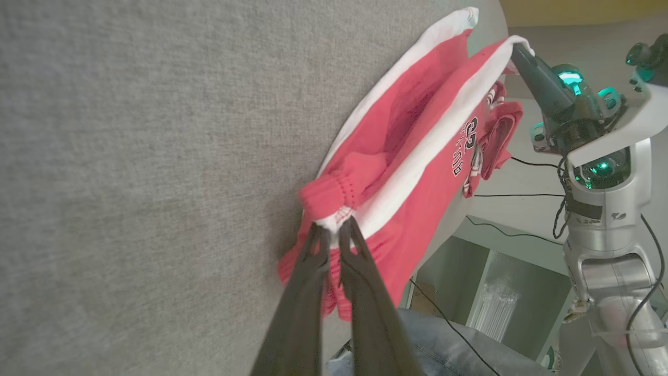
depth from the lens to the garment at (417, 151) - 0.141m
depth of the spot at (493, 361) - 0.686m
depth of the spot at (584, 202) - 0.250m
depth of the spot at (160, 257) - 0.098m
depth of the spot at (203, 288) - 0.116m
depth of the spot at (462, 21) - 0.225m
